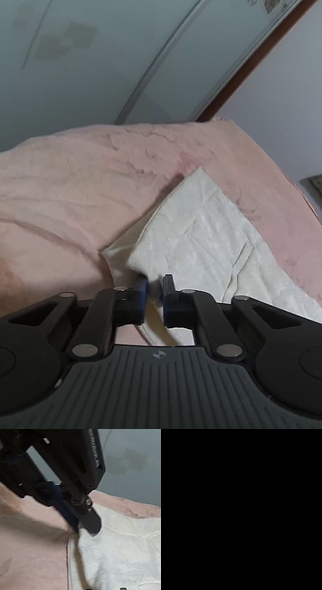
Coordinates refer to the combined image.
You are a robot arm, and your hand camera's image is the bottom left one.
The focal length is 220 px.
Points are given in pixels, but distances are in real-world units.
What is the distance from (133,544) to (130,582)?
0.079 metres

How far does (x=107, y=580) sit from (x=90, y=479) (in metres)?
0.069

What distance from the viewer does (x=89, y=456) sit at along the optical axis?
0.128 m

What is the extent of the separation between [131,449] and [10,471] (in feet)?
1.936

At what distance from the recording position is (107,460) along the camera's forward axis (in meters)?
0.700

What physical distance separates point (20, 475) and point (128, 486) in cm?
62.5

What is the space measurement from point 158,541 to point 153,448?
0.539 metres

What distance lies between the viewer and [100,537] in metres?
0.223

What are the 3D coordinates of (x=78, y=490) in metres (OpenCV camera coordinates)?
(-0.001, -0.013, 0.154)

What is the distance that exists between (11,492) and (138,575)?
17.9 centimetres

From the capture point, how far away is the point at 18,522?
0.740 ft

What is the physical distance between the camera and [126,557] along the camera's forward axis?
0.196m

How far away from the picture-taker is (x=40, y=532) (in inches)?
8.77

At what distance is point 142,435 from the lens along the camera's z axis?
2.218 feet

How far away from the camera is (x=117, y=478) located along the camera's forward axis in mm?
734

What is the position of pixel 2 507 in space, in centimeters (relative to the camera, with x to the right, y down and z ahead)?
(-8.7, -0.4, 23.8)

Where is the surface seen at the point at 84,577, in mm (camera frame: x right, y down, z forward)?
(3, 53, 169)

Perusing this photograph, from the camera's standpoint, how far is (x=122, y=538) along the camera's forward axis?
0.238 meters
